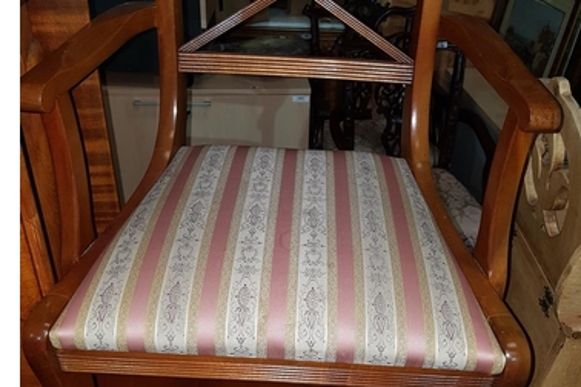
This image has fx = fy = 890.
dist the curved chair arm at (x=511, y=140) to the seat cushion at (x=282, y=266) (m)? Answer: Approximately 0.316 m.
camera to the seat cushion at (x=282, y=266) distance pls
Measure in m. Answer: It's 1.074 m away.
